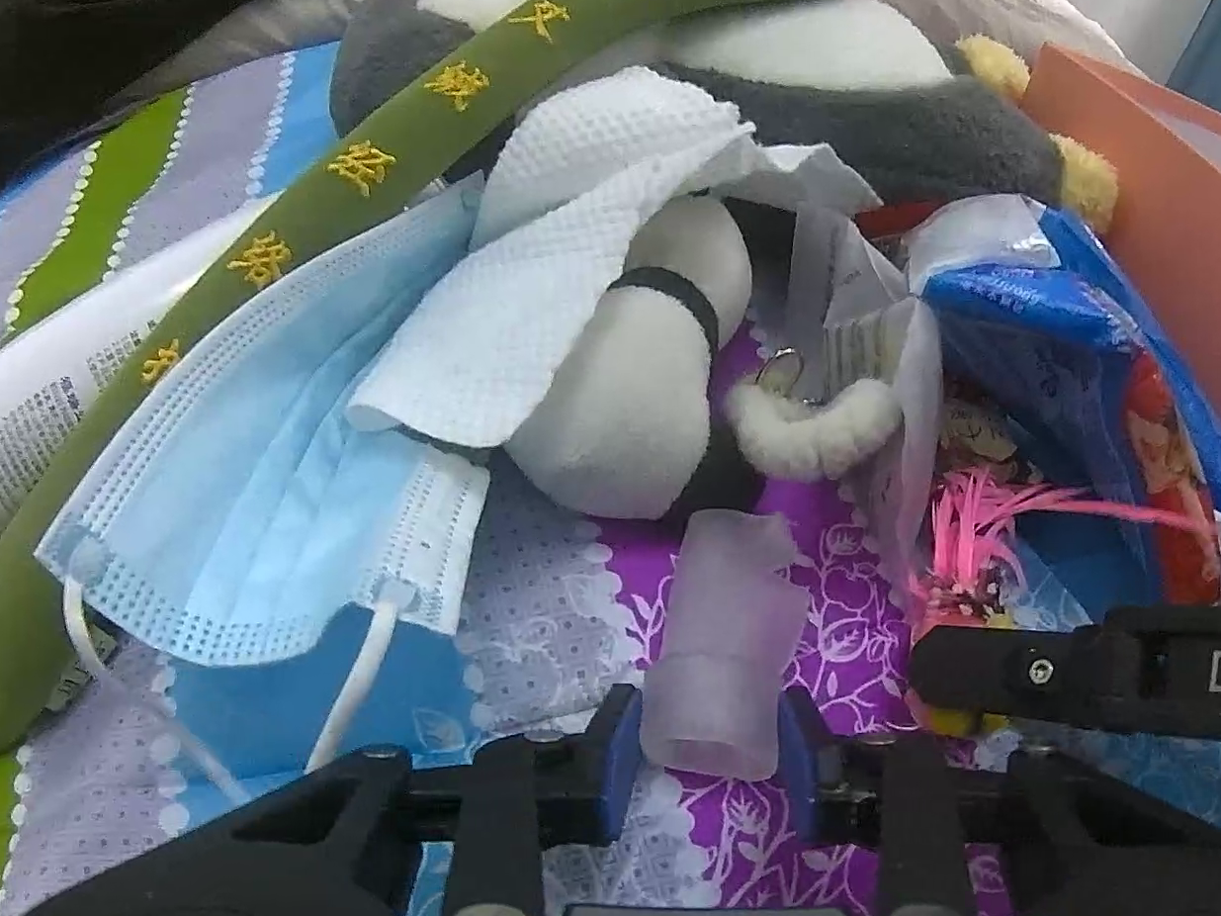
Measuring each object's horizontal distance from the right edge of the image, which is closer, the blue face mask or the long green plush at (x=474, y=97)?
the long green plush
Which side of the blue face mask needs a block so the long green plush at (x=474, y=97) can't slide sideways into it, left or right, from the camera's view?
right
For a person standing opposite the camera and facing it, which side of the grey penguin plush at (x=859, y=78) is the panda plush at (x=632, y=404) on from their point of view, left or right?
right
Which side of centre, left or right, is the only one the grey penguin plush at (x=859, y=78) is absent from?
left
